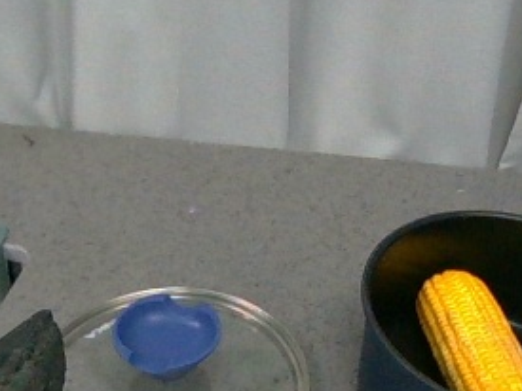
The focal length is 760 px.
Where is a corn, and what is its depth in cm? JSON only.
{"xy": [475, 342], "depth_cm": 42.7}
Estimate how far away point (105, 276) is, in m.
0.555
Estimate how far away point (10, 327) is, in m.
0.508
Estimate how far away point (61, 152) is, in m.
0.691
